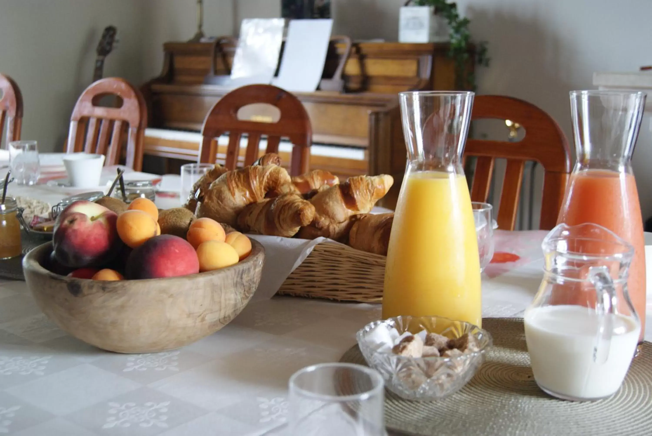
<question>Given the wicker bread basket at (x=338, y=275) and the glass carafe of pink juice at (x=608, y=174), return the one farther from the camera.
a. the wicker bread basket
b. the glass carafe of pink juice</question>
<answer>a. the wicker bread basket</answer>
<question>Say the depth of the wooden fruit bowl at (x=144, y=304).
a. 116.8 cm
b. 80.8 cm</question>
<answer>a. 116.8 cm</answer>
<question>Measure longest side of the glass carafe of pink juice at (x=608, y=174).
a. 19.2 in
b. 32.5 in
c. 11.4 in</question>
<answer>c. 11.4 in</answer>
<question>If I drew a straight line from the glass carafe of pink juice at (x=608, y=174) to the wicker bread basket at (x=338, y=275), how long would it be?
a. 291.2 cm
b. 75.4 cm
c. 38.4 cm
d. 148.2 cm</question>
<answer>c. 38.4 cm</answer>
